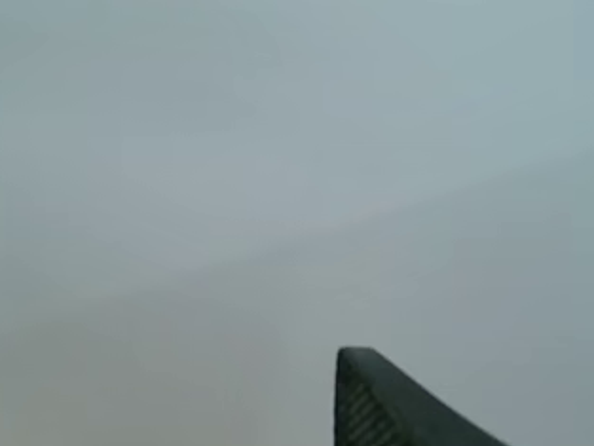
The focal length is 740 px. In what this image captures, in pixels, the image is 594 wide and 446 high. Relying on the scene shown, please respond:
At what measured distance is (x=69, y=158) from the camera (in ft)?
0.963

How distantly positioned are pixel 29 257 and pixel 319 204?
0.450 ft

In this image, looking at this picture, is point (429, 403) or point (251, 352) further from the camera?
point (251, 352)

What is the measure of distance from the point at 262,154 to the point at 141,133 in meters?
0.049

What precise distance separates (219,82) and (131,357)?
0.174m

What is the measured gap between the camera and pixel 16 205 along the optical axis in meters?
0.311

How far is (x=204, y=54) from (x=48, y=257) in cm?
13.2

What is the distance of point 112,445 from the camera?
43.5cm

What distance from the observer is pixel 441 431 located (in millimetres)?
88

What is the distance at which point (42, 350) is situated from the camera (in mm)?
378

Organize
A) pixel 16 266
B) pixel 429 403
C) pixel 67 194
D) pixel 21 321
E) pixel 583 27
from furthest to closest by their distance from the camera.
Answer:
pixel 21 321 → pixel 16 266 → pixel 67 194 → pixel 583 27 → pixel 429 403

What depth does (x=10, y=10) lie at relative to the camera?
9.80 inches

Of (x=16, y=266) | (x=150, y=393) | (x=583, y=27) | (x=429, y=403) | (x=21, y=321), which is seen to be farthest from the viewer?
(x=150, y=393)

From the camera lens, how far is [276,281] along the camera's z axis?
33.9 cm

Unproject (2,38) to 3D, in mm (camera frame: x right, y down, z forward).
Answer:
(-108, -68, 257)

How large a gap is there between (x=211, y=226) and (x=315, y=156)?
5.8 cm

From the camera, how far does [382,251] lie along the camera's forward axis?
325 millimetres

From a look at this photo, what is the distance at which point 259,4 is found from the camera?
0.249 m

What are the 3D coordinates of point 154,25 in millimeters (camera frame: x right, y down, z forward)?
(-50, -70, 253)

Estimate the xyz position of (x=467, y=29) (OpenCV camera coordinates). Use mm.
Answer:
(58, -66, 255)

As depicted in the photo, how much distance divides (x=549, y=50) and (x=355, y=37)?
6.6cm

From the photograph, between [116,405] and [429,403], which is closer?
[429,403]

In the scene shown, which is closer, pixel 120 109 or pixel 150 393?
pixel 120 109
